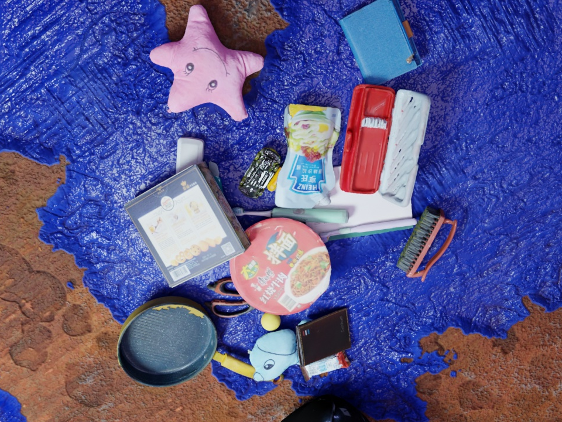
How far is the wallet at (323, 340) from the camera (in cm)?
110.4
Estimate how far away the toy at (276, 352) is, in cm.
110.9
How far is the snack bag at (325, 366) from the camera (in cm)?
115.0
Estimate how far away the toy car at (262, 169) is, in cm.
100.9
